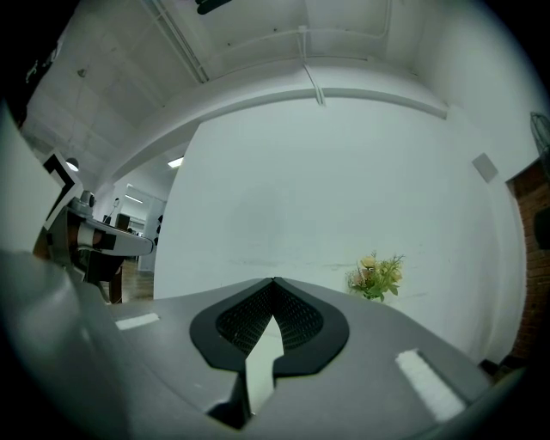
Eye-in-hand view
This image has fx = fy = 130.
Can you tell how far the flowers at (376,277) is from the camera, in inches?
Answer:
10.8 inches.
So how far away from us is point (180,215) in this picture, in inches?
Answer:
25.6 inches.
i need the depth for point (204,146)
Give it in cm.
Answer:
77.9 centimeters.
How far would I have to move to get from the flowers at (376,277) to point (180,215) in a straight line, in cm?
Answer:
91.3 centimeters.
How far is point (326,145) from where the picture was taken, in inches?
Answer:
22.3 inches.
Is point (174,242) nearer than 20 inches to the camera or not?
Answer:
Nope.
